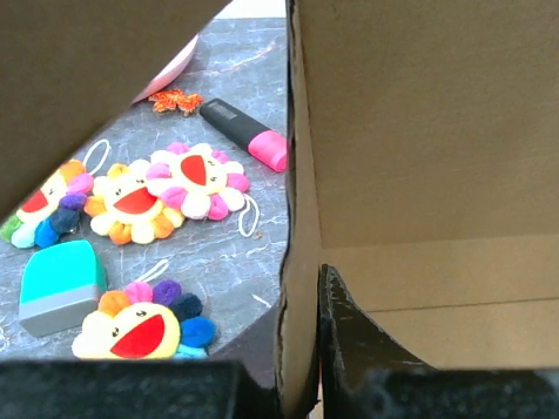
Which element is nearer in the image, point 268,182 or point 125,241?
point 125,241

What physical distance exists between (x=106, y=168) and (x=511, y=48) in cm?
31.2

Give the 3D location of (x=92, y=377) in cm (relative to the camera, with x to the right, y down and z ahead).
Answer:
(-1.4, 1.3, 3.5)

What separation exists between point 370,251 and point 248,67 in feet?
0.928

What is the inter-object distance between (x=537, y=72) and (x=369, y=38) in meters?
0.060

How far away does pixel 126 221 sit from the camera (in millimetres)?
314

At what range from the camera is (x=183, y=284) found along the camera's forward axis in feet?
0.965

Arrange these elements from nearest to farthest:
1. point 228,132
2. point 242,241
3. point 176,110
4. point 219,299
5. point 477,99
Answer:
point 477,99, point 219,299, point 242,241, point 228,132, point 176,110

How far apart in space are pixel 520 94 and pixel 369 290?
0.436 ft

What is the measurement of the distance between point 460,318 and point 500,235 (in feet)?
0.174

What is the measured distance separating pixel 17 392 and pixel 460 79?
0.156 metres

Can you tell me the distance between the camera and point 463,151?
0.601 ft

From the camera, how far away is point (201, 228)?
0.324 m

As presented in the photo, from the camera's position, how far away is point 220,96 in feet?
1.413

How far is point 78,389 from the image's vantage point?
35 millimetres

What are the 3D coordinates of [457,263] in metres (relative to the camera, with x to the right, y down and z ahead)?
(0.098, 0.030, 0.244)

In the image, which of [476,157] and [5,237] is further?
[5,237]

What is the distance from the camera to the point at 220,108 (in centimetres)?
39.7

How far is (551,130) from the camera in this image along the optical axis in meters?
0.171

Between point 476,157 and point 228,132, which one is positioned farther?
point 228,132

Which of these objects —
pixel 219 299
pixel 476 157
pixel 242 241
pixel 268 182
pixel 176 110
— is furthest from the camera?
pixel 176 110

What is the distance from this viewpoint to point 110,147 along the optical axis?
1.292 ft

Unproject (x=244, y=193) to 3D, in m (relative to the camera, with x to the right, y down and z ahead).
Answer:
(-0.025, -0.012, 0.343)
